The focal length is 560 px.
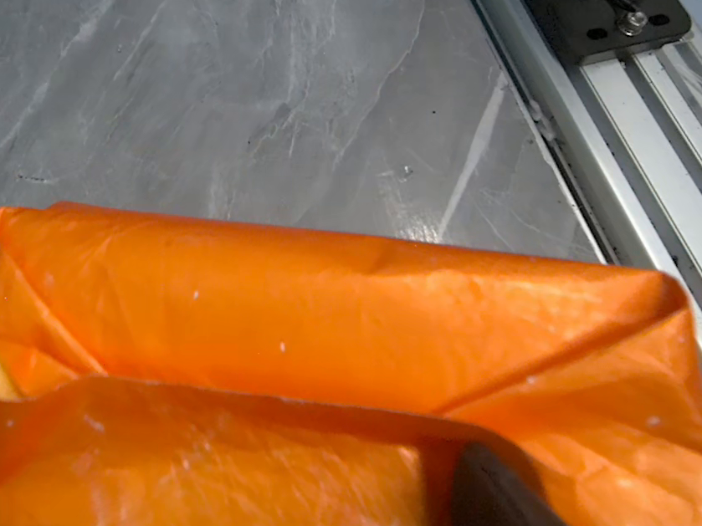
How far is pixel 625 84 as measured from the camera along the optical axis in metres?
0.31

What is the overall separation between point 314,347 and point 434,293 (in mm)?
26

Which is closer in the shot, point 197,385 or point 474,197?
point 197,385

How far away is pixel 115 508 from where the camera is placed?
0.294ft

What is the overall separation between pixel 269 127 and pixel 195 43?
0.06m

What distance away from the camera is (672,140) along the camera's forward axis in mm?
305

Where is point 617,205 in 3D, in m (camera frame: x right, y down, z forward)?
(0.116, -0.028, 0.288)

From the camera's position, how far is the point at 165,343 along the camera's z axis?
0.10 m

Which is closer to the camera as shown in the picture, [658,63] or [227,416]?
[227,416]

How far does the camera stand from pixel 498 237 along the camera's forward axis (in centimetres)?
27.0

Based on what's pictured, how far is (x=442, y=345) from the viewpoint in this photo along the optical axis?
0.12 m

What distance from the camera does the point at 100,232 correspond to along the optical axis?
0.11 meters

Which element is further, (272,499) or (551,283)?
(551,283)

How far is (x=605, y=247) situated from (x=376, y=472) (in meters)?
0.22

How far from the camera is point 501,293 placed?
11.9 centimetres

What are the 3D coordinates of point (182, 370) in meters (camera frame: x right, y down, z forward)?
(-0.032, 0.018, 0.104)

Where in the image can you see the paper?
(304, 308)

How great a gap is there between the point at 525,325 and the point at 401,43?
210 millimetres
